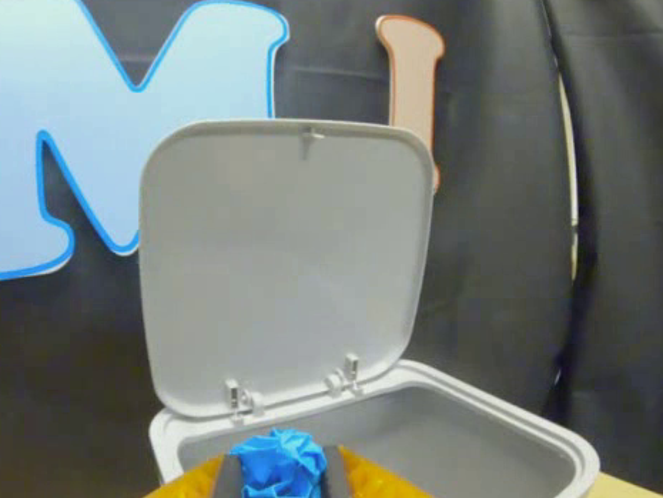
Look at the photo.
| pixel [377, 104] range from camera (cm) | 57.1 |
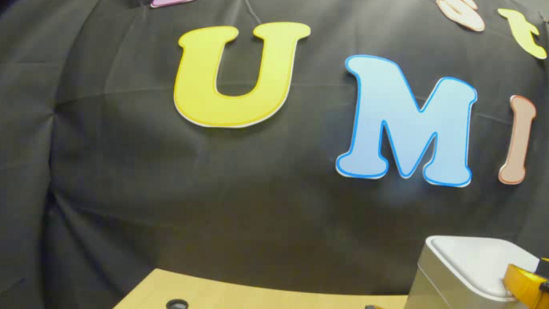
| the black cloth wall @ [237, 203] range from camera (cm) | 59.9 |
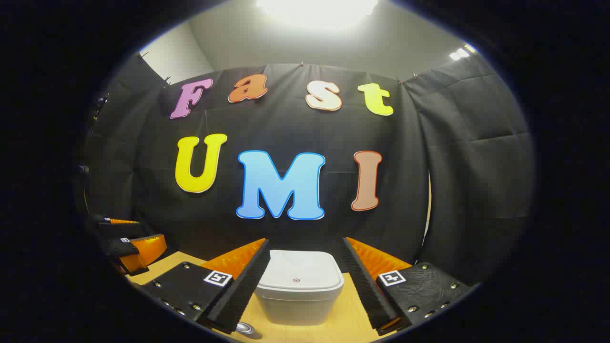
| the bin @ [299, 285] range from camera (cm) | 22.8 |
